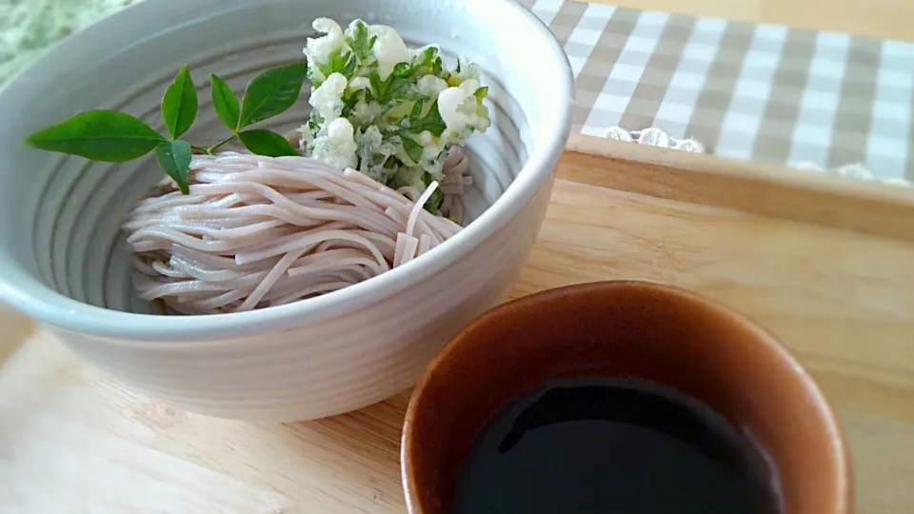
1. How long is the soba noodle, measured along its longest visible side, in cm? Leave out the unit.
9.6
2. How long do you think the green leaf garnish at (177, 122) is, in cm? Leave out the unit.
7.9
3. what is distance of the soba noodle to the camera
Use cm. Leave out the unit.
34.8
